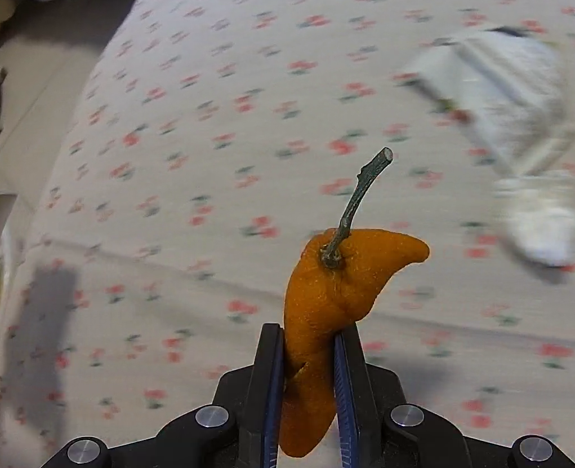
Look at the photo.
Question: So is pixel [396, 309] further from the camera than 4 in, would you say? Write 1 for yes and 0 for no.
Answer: 1

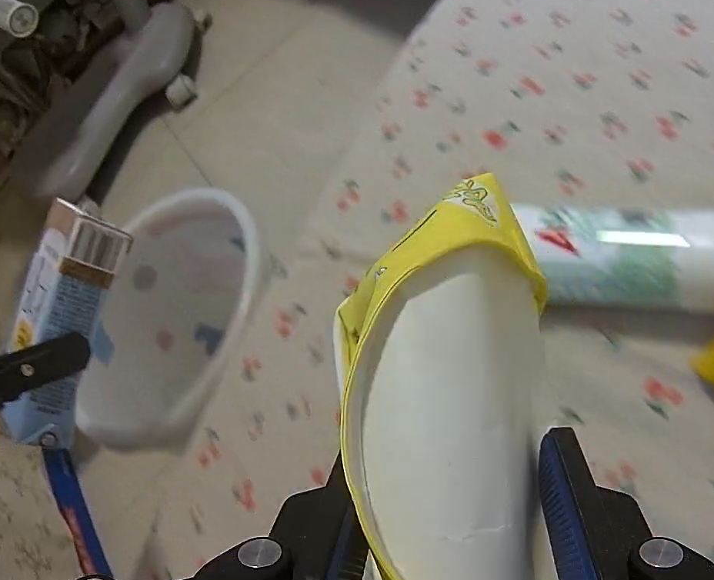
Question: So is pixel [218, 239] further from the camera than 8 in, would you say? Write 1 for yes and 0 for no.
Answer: 1

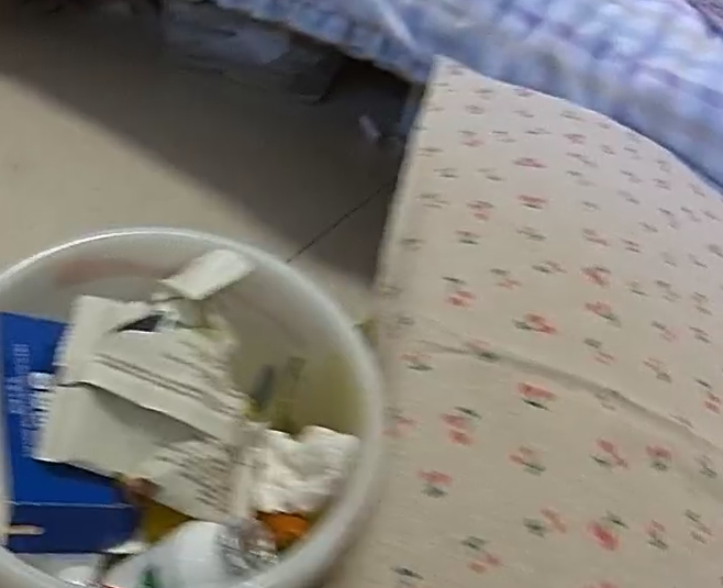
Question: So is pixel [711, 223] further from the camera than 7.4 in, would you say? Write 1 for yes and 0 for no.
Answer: 1

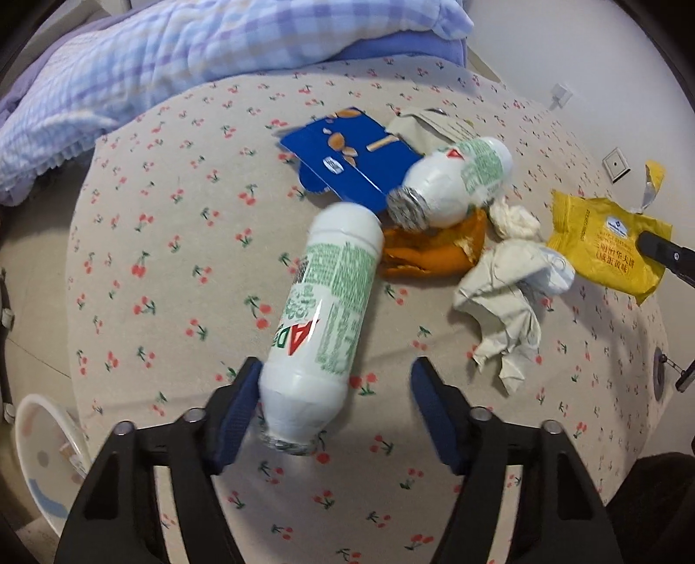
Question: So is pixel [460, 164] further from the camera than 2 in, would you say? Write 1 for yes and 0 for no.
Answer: 1

